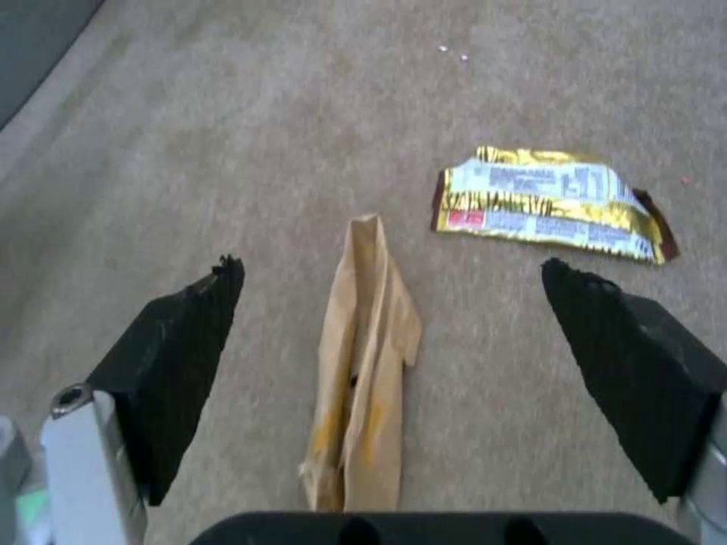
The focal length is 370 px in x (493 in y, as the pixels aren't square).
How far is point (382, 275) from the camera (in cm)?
30.7
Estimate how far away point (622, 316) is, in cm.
9.1
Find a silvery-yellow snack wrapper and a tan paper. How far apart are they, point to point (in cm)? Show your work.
Silvery-yellow snack wrapper: at (528, 195), depth ≈ 33.7 cm
Tan paper: at (372, 324), depth ≈ 29.6 cm
Offset across the image ≈ 16.6 cm
Depth offset = 33.7 - 29.6 = 4.1 cm
Distance = sqrt(offset across the image^2 + depth offset^2) = sqrt(16.6^2 + 4.1^2) = 17.1 cm
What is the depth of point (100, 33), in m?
0.65
